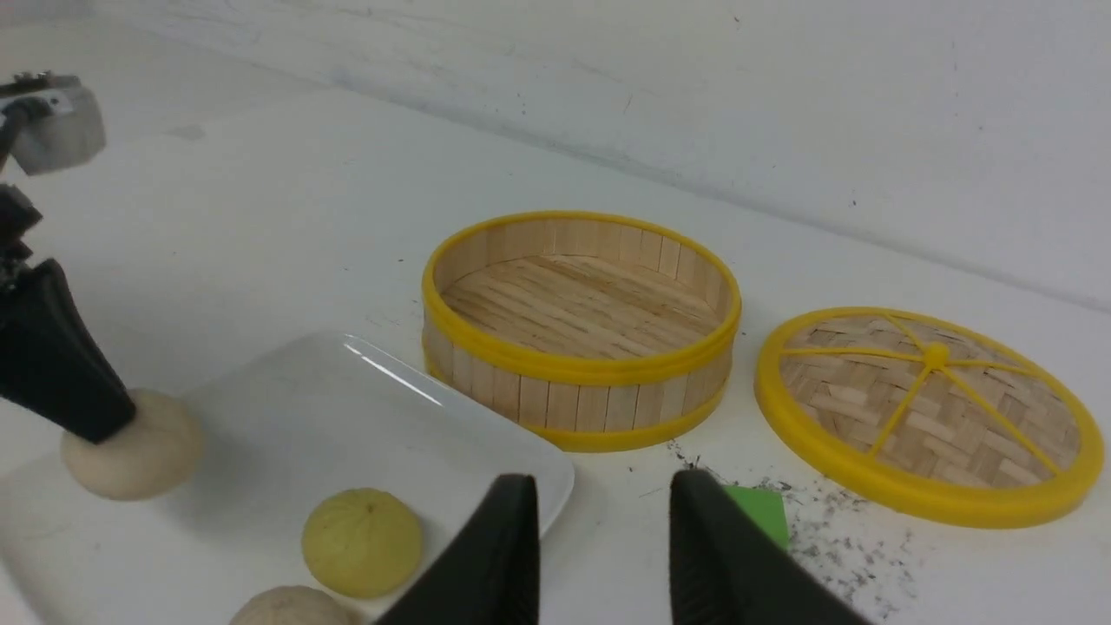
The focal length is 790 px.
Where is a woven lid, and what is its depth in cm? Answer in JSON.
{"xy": [947, 411], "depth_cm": 49.8}
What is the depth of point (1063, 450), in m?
0.490
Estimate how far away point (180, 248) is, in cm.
68.4
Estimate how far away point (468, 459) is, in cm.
46.6
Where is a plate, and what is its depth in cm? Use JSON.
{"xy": [330, 419], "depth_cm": 49.0}
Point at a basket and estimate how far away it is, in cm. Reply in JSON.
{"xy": [584, 302], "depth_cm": 59.1}
